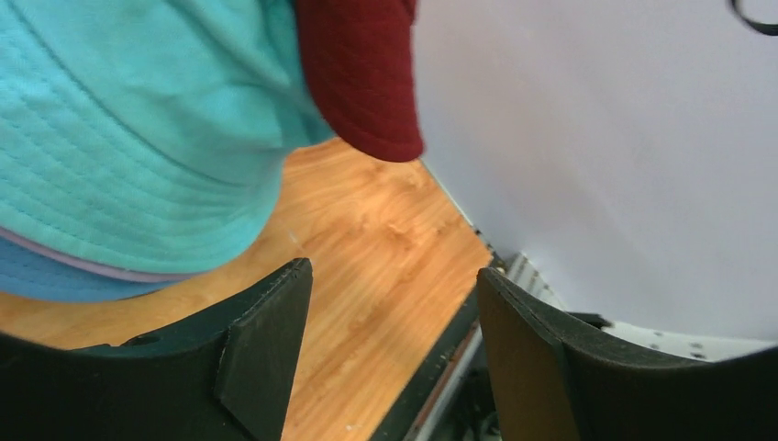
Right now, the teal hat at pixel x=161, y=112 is 100mm from the gripper tips.
